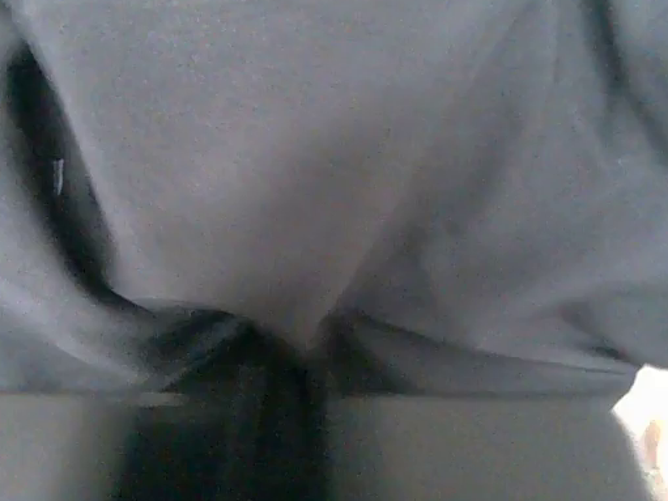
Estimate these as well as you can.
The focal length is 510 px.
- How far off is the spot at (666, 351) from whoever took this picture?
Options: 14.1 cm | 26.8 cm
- 14.1 cm
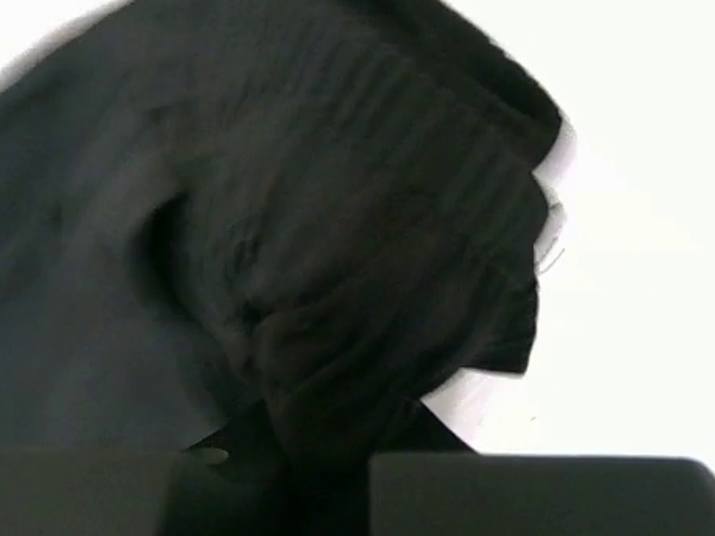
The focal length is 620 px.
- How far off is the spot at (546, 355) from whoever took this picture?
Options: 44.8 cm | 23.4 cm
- 23.4 cm
